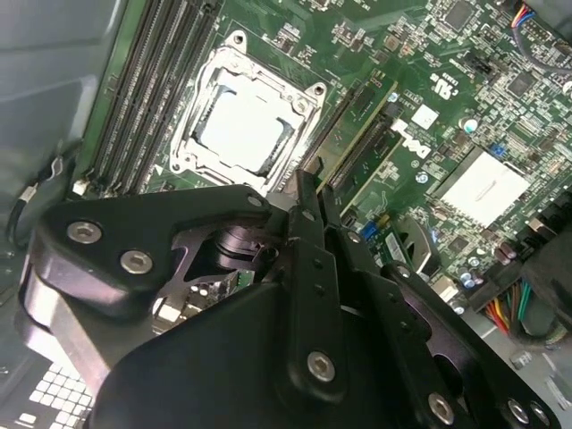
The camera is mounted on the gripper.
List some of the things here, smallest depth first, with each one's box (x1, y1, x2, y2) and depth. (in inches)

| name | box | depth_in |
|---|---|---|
| multicolored wire bundle | [510, 4, 572, 75] | 7.2 |
| black cable | [512, 26, 572, 75] | 7.3 |
| black memory slot | [114, 2, 199, 189] | 7.8 |
| black cable | [5, 198, 28, 250] | 8.2 |
| black memory slot | [105, 2, 189, 189] | 8.3 |
| black memory slot | [100, 0, 176, 187] | 8.5 |
| silver cylindrical capacitor | [458, 117, 479, 134] | 8.6 |
| black memory slot | [328, 114, 392, 189] | 8.7 |
| green motherboard | [77, 0, 572, 284] | 8.8 |
| black memory slot | [90, 0, 163, 178] | 9.0 |
| black memory slot | [124, 1, 221, 193] | 9.2 |
| black memory slot | [299, 88, 359, 169] | 9.4 |
| multicolored wire bundle | [485, 279, 568, 349] | 10.0 |

